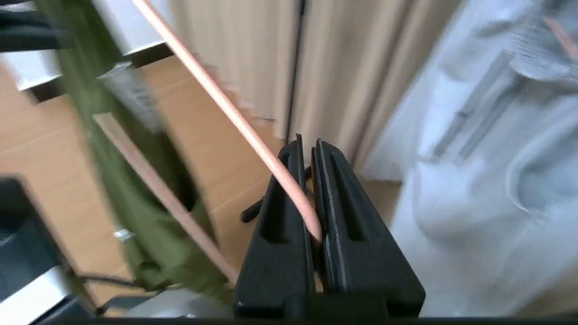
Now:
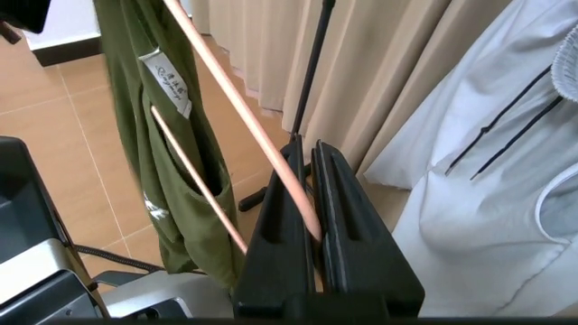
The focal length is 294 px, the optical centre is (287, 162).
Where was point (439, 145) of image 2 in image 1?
[424, 135]
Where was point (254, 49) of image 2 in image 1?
[239, 62]
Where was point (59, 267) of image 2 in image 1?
[63, 295]
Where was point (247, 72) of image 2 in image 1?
[238, 85]
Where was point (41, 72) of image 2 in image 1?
[36, 109]
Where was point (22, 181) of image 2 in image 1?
[21, 216]
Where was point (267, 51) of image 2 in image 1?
[252, 63]
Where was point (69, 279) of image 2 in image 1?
[75, 305]
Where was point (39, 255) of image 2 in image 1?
[44, 286]
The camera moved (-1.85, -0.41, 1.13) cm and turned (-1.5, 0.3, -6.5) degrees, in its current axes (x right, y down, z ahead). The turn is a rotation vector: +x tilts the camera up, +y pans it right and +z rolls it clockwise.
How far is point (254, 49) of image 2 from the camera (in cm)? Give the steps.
In image 1: (239, 62)
Lens distortion: small
With the camera's turn undone = (239, 62) rotated by (1.5, -0.3, 6.5) degrees = (249, 48)
Shift in x = 249 - 254 = -5 px, too small to triangulate
Depth ≈ 121.9 cm
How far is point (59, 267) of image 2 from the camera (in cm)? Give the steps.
In image 1: (63, 295)
Lens distortion: small
With the camera's turn undone = (63, 295) rotated by (1.5, -0.3, 6.5) degrees = (50, 260)
Shift in x = 50 - 59 = -9 px, too small to triangulate
Depth ≈ 34.8 cm
